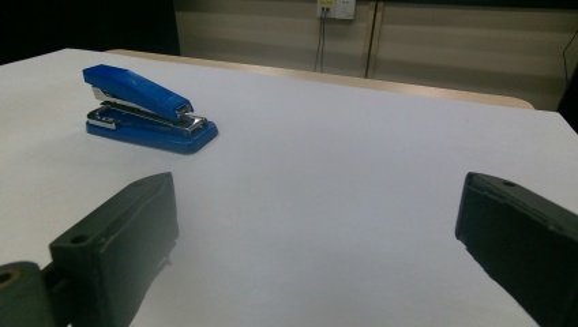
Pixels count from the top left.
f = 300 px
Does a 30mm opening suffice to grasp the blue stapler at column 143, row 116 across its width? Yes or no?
No.
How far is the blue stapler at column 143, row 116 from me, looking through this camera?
Looks like 10.9in.
